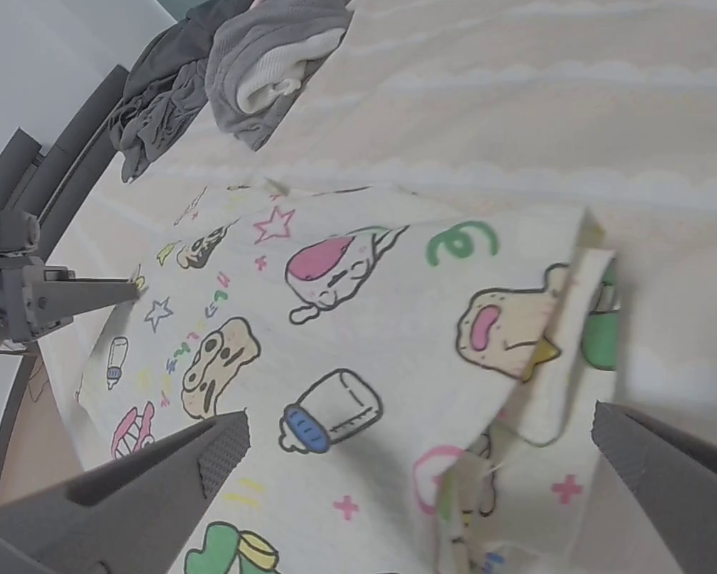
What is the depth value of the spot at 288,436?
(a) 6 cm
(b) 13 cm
(b) 13 cm
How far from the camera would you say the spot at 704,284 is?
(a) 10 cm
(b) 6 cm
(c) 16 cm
(a) 10 cm
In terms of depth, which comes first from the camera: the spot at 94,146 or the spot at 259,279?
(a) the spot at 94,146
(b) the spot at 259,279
(b) the spot at 259,279
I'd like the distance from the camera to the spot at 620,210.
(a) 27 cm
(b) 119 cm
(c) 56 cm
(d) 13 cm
(d) 13 cm
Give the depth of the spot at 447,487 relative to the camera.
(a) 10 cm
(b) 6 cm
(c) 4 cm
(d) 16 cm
(a) 10 cm
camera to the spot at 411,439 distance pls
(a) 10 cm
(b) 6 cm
(a) 10 cm
